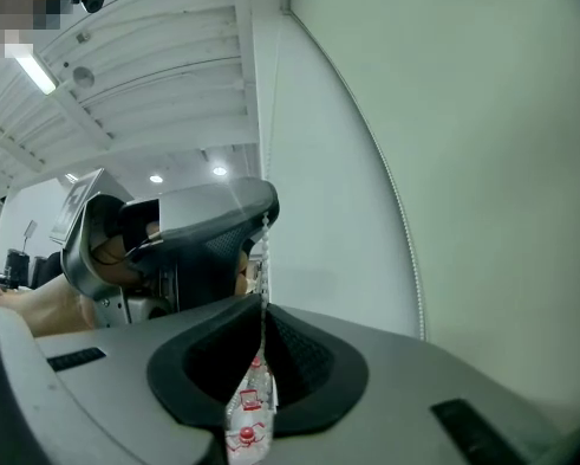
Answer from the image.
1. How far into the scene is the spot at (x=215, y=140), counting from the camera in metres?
Relative to the camera, the spot at (x=215, y=140) sits at a depth of 1.496 m.
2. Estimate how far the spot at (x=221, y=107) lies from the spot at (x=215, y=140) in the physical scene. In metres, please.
The spot at (x=215, y=140) and the spot at (x=221, y=107) sit about 0.326 m from each other.
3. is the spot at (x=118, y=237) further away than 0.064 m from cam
Yes.
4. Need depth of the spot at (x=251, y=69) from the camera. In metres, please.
From where the picture was taken, the spot at (x=251, y=69) is about 0.925 m away.
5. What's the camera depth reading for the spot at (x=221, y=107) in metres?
The depth of the spot at (x=221, y=107) is 1.344 m.
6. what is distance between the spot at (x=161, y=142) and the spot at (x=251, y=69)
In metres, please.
The spot at (x=161, y=142) and the spot at (x=251, y=69) sit about 1.174 m from each other.
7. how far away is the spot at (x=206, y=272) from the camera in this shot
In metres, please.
Measured from the camera, the spot at (x=206, y=272) is 0.122 m away.
